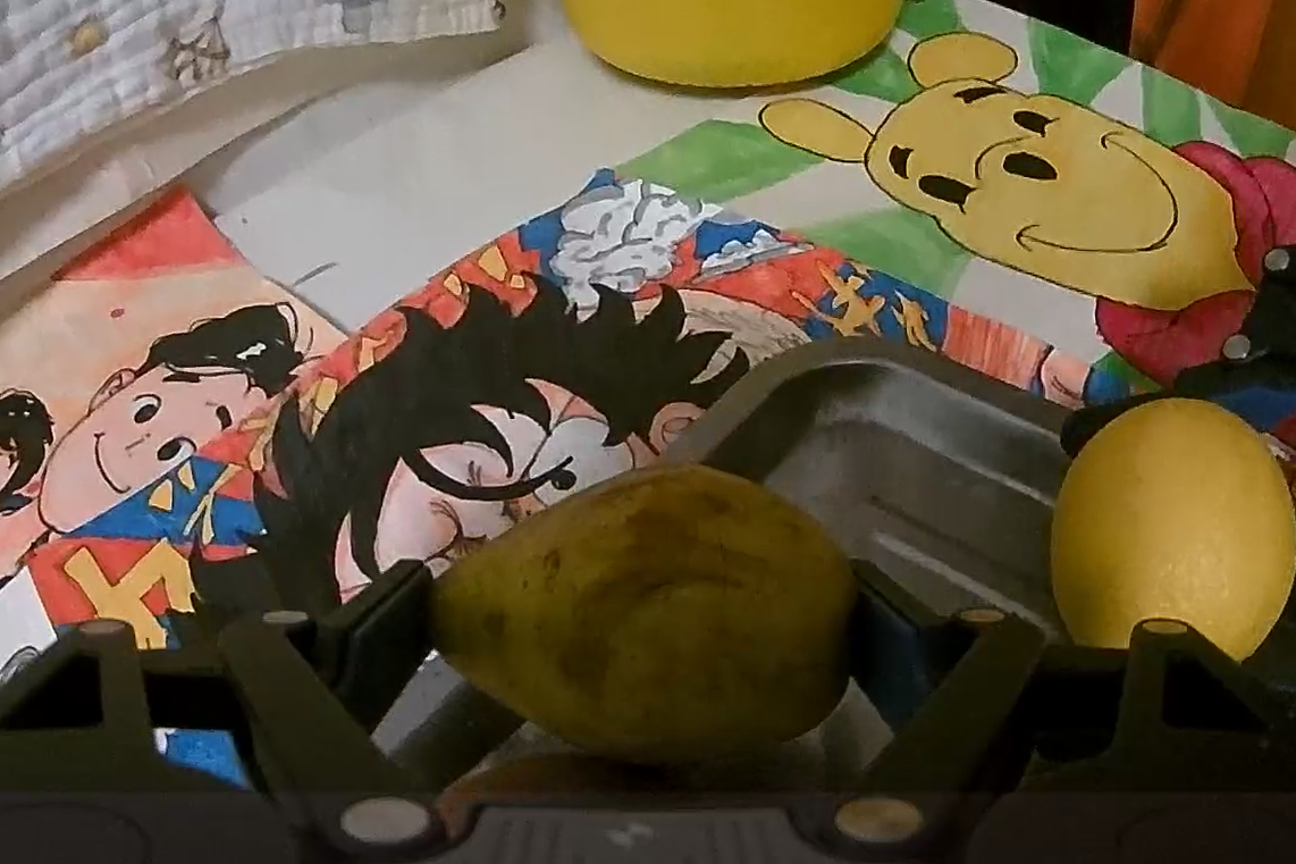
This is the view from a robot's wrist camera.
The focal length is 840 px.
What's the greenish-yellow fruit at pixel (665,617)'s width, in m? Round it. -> Looks like 0.05 metres.
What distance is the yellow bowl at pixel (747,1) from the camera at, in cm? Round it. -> 33 centimetres or so.
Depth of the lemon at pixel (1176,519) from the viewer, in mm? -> I'd estimate 130 millimetres.
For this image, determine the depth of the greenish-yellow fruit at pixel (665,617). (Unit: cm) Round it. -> About 12 centimetres from the camera.
